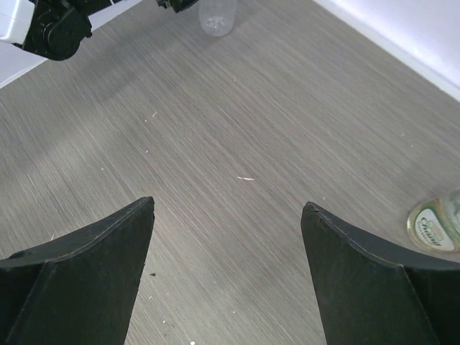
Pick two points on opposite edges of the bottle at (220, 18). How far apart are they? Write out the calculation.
Physical size ≈ 6.5 cm
Endpoints: (200, 18), (234, 18)
Size in pixels = 234 − 200 = 34 px
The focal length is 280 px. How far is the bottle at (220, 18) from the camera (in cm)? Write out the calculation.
Distance from the camera = focal length × physical size / size in pixels = 280 × 6.5 / 34 = 53.5 cm
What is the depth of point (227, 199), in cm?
39.9
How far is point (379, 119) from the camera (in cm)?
42.4
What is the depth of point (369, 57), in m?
0.466
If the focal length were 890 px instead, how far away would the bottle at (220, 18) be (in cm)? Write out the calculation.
Distance from the camera = focal length × physical size / size in pixels = 890 × 6.5 / 34 = 170.1 cm
